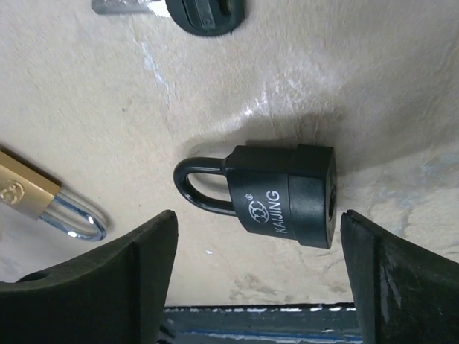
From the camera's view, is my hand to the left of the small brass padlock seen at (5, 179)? nope
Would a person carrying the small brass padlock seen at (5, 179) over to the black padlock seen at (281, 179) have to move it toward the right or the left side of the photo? right
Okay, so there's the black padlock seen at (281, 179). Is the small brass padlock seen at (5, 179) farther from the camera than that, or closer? farther
